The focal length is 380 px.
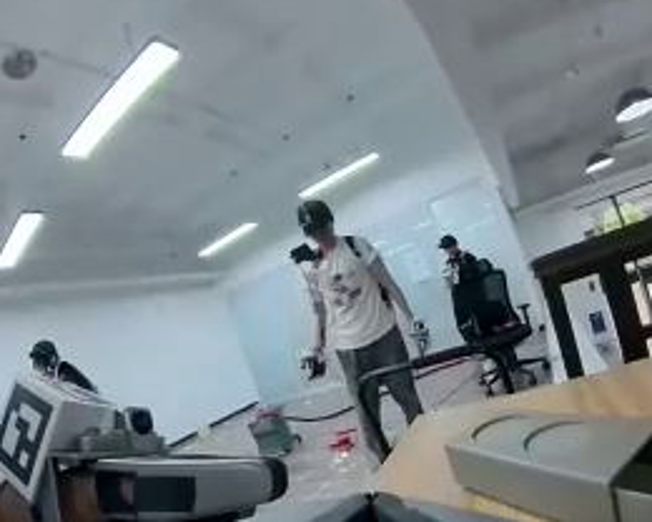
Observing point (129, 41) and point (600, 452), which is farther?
point (129, 41)

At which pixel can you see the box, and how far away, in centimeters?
(567, 468), 27.4 centimeters

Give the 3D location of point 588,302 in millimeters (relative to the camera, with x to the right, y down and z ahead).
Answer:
(4531, 636, 5616)

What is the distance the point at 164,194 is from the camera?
5374mm

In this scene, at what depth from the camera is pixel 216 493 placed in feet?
0.58

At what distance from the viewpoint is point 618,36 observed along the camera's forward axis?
11.643 feet

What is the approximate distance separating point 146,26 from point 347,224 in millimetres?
3993

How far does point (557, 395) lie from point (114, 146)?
460.1cm

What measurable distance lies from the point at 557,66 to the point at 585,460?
5.44 m

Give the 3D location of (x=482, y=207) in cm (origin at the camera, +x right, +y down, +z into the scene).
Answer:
(219.8, -80.2, 508.5)

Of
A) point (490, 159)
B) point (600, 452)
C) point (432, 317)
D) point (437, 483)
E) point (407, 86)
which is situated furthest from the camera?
point (432, 317)

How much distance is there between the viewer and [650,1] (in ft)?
9.79

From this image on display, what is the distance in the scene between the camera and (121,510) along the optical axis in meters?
0.18

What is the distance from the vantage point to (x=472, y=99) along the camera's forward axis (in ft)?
7.84

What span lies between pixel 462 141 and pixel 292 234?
3131mm

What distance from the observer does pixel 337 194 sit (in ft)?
20.27

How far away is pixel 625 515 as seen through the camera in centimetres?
21.2

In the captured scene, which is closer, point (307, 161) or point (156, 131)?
point (156, 131)
